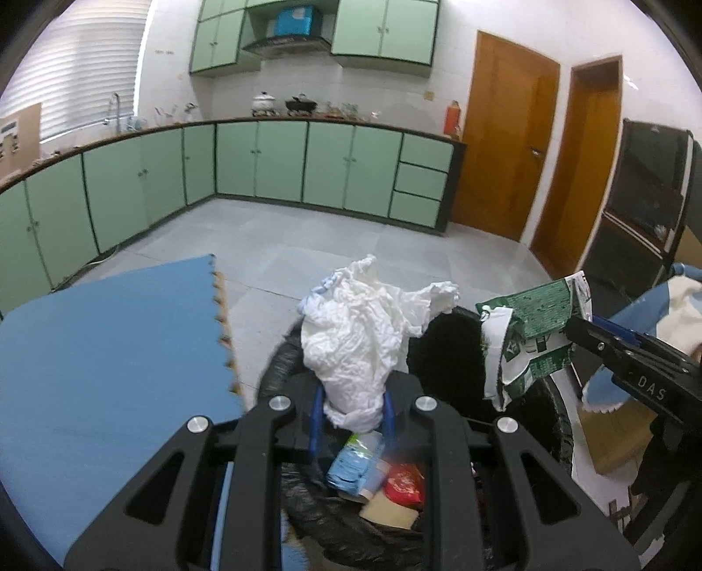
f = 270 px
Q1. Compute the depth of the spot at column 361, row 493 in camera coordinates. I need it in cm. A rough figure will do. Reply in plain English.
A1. The z-distance from the camera to the spot at column 361, row 493 is 29 centimetres.

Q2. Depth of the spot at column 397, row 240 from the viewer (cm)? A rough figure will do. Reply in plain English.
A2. In this image, the depth of the spot at column 397, row 240 is roughly 189 centimetres.

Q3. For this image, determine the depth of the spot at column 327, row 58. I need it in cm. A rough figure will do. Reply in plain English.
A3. The z-distance from the camera to the spot at column 327, row 58 is 187 centimetres.

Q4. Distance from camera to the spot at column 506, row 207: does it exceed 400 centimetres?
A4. no

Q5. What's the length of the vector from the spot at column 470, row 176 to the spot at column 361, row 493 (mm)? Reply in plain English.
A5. The real-world distance between the spot at column 470, row 176 and the spot at column 361, row 493 is approximately 2590 millimetres.

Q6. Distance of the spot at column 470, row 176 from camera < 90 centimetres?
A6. no

